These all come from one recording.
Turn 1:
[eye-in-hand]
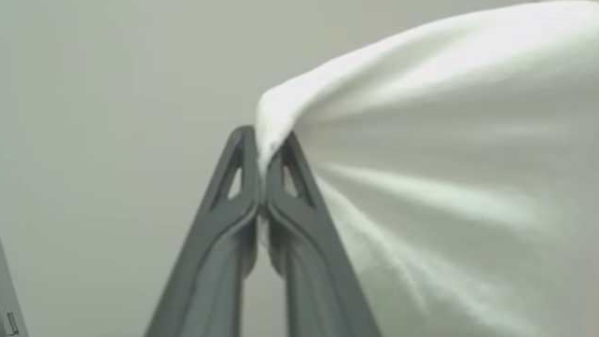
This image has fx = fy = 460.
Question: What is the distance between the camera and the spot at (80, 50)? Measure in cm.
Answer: 39.8 cm

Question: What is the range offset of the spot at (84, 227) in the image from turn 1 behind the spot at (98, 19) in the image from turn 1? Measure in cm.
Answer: 12.6 cm

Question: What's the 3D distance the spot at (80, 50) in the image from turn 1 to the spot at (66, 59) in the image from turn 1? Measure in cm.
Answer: 1.6 cm

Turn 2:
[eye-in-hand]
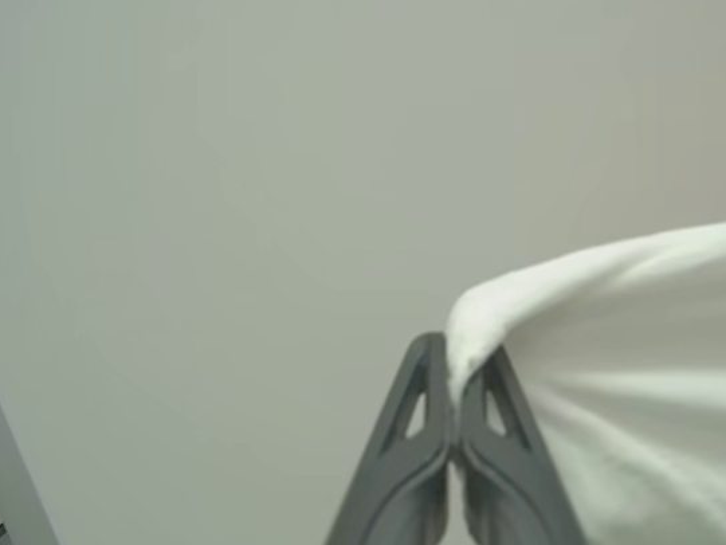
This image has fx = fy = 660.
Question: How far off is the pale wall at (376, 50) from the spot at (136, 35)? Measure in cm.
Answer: 7.9 cm

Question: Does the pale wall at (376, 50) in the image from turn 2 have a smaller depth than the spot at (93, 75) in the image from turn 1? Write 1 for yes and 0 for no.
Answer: 1

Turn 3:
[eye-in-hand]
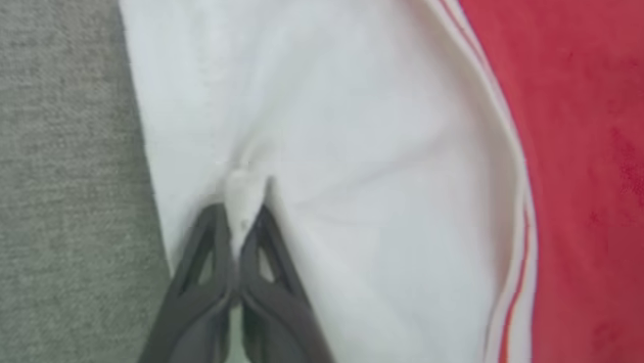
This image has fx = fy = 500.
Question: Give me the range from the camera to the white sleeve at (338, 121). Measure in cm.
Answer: 11.7 cm

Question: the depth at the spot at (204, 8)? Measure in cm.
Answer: 9.7 cm

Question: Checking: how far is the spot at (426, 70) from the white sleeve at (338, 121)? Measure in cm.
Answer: 2.5 cm

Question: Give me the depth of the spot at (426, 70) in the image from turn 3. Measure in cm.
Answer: 12.5 cm

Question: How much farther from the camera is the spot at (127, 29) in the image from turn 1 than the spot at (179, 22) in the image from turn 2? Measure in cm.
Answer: 17.8 cm

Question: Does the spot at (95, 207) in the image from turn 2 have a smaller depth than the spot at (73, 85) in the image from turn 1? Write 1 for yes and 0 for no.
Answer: 1

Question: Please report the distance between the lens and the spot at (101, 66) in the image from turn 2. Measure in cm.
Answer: 22.8 cm

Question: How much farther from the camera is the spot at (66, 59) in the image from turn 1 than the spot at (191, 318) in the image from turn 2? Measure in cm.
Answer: 13.0 cm

